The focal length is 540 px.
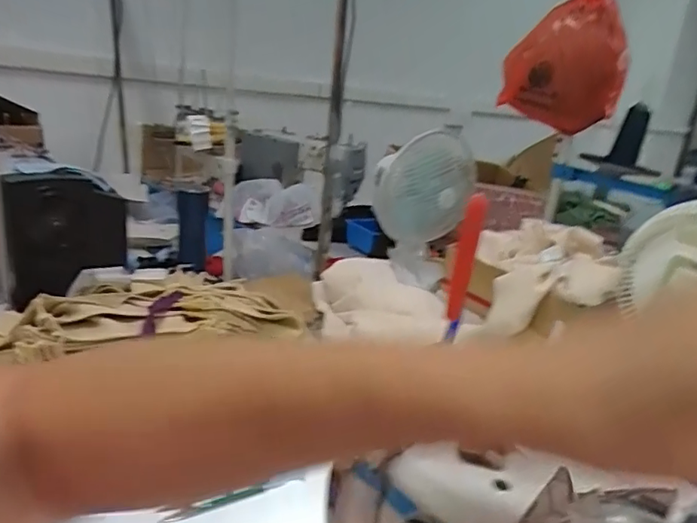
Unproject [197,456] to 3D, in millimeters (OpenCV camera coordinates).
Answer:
(-59, 76, 210)

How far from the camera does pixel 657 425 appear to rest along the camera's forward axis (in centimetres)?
18.2

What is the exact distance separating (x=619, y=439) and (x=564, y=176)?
84.8cm

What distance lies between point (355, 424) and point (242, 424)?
4.3 centimetres

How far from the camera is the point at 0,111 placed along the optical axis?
113.4cm

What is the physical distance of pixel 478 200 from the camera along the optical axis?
263 mm

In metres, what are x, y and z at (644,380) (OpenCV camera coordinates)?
(0.096, 0.039, 0.179)

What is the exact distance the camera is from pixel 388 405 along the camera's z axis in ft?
0.669

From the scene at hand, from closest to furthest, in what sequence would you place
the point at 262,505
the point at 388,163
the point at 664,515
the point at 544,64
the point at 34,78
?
the point at 664,515 < the point at 262,505 < the point at 544,64 < the point at 388,163 < the point at 34,78

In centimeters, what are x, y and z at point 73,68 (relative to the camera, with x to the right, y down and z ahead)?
(-82.4, -57.7, 161.0)

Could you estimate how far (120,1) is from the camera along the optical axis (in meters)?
1.418

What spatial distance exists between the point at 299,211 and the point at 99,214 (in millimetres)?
736

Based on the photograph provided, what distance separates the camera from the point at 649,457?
184mm

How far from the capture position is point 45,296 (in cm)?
57.5

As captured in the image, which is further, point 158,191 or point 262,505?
point 158,191

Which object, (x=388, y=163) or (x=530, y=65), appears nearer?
(x=530, y=65)

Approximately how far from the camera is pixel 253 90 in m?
2.371

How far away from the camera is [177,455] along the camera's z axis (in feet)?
0.688

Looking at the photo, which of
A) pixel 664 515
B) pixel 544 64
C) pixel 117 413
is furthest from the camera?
pixel 544 64

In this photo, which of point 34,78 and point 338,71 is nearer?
point 338,71

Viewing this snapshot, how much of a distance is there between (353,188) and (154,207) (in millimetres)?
647

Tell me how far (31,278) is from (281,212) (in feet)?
2.734

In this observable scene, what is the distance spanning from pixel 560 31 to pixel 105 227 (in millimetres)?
776
